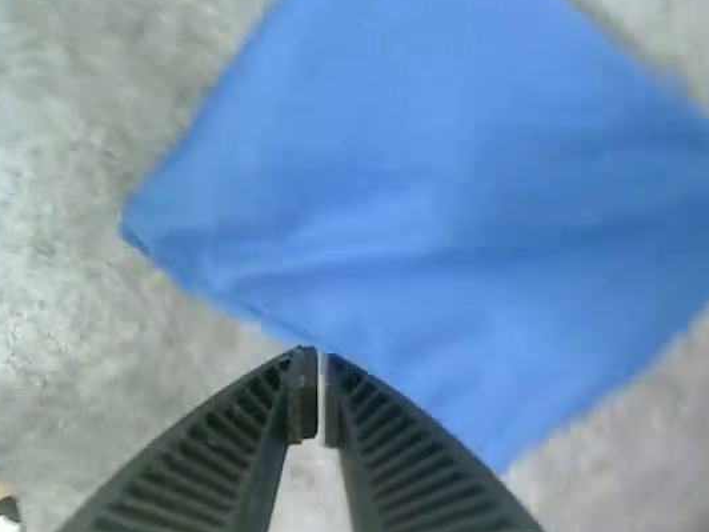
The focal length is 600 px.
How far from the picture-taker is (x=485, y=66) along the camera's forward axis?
0.660 feet

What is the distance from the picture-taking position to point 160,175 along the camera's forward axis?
0.702 feet

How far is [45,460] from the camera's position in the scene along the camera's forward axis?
0.812 ft

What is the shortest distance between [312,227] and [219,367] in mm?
67

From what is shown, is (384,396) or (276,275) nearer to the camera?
(384,396)

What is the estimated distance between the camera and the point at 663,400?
0.762 ft

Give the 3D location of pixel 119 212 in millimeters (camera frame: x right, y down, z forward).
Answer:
(-85, -19, 218)

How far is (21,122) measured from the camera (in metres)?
0.21

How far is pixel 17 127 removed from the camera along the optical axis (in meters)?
0.21

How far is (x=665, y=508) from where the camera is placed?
0.806 ft

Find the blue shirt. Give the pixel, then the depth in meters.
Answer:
(453, 215), 0.215 meters

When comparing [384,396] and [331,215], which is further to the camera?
[331,215]

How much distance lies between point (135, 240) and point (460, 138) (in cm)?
12.3

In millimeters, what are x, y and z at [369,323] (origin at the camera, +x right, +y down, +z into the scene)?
(6, 22, 227)

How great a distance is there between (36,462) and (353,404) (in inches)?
7.55

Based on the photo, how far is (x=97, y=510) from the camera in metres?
0.08

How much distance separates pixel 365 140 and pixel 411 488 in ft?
0.46
